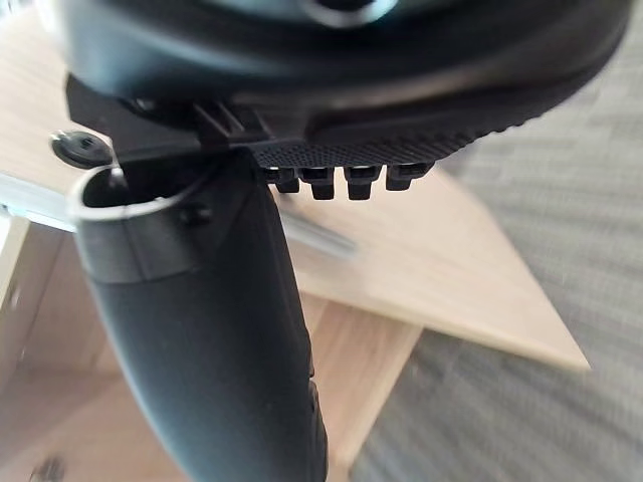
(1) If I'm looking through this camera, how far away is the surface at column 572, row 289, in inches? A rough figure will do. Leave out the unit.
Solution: 24
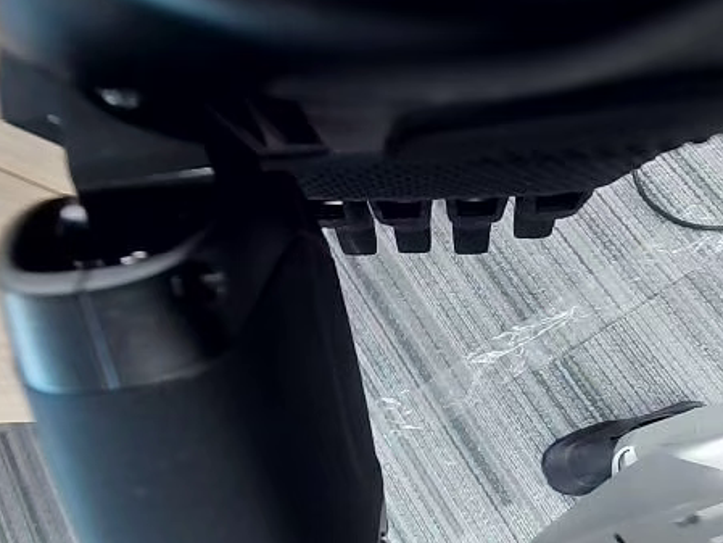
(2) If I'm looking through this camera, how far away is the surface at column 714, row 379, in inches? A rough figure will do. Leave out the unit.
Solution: 19
